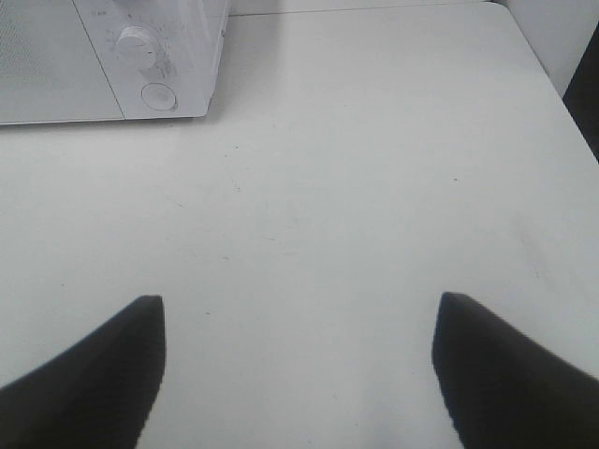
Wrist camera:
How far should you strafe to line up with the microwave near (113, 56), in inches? Close to 6.8 inches to the left.
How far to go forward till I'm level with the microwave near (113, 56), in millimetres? Approximately 387 millimetres.
